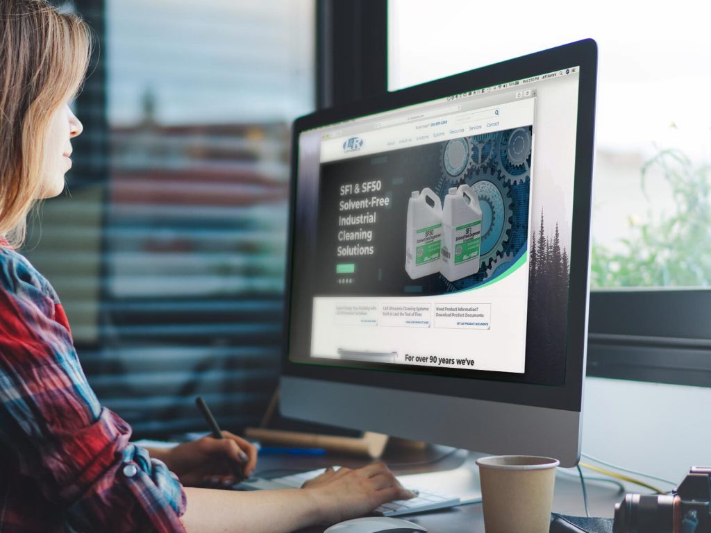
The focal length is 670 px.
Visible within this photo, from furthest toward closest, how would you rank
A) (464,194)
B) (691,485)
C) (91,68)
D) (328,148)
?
(91,68) → (328,148) → (464,194) → (691,485)

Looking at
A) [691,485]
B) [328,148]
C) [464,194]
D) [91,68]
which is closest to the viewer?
[691,485]

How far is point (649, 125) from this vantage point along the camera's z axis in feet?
3.73

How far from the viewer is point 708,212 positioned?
1065 mm

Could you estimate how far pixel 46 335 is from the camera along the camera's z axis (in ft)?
2.14

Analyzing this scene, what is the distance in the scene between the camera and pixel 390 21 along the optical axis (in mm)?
1675

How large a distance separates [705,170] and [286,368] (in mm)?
746

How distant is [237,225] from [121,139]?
0.34 metres

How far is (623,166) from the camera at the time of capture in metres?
1.17

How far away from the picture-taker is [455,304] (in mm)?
870

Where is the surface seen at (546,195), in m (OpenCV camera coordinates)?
(0.22, -0.08, 0.79)

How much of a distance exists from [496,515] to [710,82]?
2.56 feet

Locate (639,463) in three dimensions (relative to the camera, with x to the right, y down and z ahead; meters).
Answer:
(0.46, 0.32, 1.08)

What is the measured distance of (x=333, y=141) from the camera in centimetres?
109

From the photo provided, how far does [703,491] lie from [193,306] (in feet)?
4.10

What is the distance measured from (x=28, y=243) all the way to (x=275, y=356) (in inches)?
24.9

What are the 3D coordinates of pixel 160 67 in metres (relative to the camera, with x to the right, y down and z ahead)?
(-0.47, -0.48, 1.62)

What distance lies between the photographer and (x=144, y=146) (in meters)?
1.60

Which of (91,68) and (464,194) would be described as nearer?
(464,194)

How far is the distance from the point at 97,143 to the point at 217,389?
25.6 inches

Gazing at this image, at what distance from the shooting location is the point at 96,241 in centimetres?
156

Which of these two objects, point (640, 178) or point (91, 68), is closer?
point (640, 178)

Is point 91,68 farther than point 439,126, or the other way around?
point 91,68
